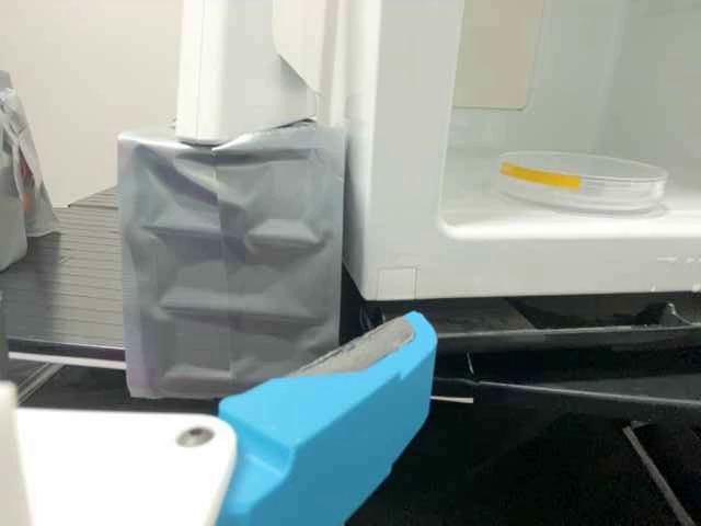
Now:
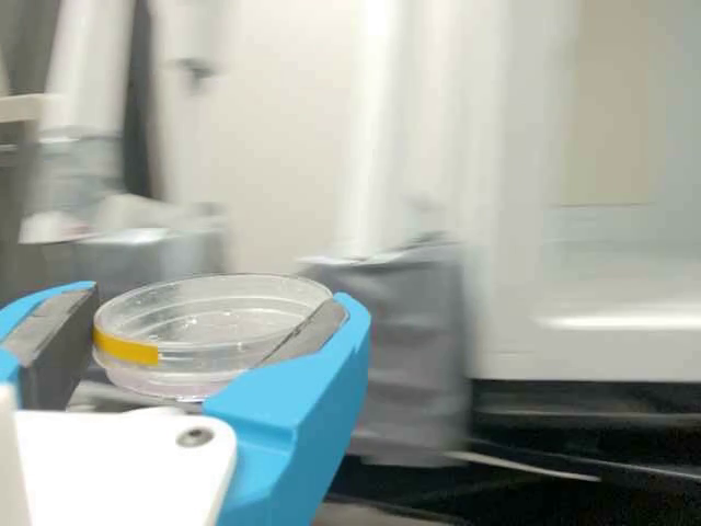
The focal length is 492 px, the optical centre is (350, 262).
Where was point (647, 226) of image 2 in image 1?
[523, 131]
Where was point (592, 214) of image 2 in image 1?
[471, 116]
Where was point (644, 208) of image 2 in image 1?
[522, 112]
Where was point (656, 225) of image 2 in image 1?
[531, 130]
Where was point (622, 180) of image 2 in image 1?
[504, 79]
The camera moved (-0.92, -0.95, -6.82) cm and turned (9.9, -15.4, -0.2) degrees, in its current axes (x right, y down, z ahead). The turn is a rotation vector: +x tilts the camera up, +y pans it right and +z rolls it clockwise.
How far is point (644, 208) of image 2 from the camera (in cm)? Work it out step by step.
Same point in image 1: (522, 112)
Lens distortion: small
With the camera's turn undone = (522, 112) rotated by (-9.9, 15.4, 0.2) degrees = (680, 188)
Shift in x = 680 − 644 = 36 px
Pixels from centre = 680 − 350 = 330 px
Depth = (focal length × move right − pixels from centre × move ahead) ÷ shift = (492 × (-0.92) − 330 × (-6.82)) ÷ 36 = (-452.64 − (-2250.6)) ÷ 36 = 1797.96 ÷ 36 = 49.9 cm
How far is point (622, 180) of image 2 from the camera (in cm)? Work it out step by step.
Same point in image 1: (504, 79)
Lens distortion: small
With the camera's turn undone = (504, 79) rotated by (-9.9, 15.4, 0.2) degrees = (655, 155)
Shift in x = 655 − 622 = 33 px
Pixels from centre = 655 − 350 = 305 px
Depth = (focal length × move right − pixels from centre × move ahead) ÷ shift = (492 × (-0.92) − 305 × (-6.82)) ÷ 33 = (-452.64 − (-2080.1)) ÷ 33 = 1627.46 ÷ 33 = 49.3 cm
